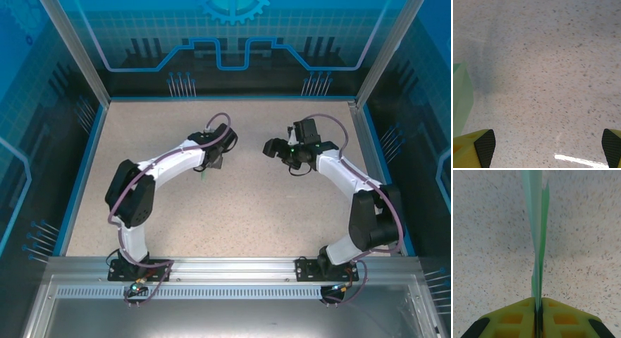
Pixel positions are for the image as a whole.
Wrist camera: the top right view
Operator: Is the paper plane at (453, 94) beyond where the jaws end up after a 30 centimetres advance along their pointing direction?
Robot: No
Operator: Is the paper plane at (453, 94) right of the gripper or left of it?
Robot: left
